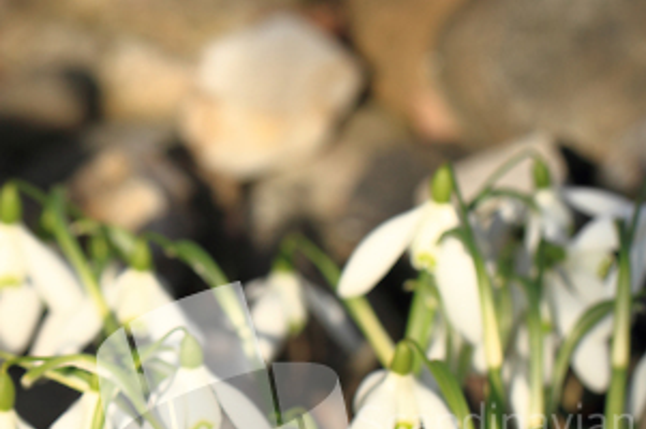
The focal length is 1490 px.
the blurred gray rock near (269, 97) width - 7.6 centimeters.
camera range to the green flower stem near (494, 393) - 34.8 centimeters.
lens-to-blurred gray rock near (269, 97) distance - 77.4 centimeters.
